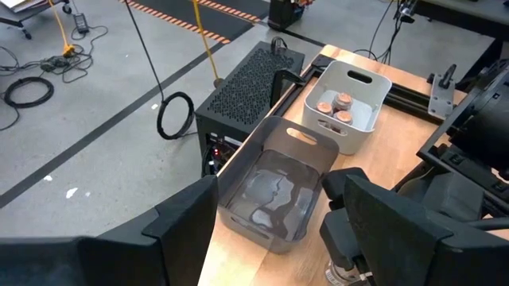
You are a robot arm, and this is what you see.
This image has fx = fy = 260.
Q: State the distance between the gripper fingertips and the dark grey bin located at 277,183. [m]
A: 0.357 metres.
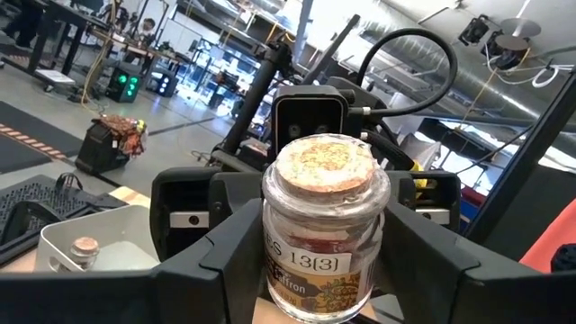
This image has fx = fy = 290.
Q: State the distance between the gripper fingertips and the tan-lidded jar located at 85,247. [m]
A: 0.447 metres.
